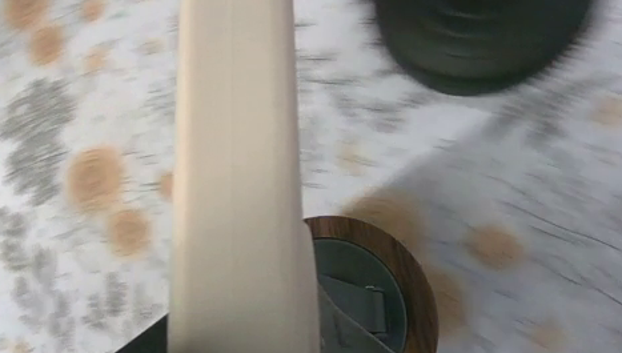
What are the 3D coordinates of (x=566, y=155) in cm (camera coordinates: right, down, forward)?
(11.7, -0.9, 27.7)

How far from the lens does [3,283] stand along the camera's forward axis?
0.34m

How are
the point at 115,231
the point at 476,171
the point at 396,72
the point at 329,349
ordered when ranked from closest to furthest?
the point at 329,349 < the point at 476,171 < the point at 396,72 < the point at 115,231

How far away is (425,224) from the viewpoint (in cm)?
28.5

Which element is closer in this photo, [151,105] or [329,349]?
[329,349]

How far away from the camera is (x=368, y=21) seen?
317mm

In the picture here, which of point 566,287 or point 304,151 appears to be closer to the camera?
point 566,287

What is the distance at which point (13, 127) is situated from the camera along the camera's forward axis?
0.36m

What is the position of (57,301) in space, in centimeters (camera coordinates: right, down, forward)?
(-15.0, 7.4, 32.6)

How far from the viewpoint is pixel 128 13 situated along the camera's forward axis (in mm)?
361

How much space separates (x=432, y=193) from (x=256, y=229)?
0.748 feet

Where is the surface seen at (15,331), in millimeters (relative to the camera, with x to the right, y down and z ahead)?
(-179, 93, 329)

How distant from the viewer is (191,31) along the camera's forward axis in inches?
3.07

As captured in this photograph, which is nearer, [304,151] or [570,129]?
[570,129]

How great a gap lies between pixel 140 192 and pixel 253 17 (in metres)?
0.27

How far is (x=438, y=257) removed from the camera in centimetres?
28.0

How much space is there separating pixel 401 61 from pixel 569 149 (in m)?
0.09

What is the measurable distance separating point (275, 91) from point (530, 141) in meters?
0.23

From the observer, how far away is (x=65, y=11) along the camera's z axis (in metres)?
0.38

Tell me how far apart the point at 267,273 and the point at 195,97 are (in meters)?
0.03

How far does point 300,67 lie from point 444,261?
13.0 centimetres

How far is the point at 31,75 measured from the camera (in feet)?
1.22

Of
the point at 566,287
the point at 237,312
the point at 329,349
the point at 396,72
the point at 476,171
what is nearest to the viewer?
the point at 237,312
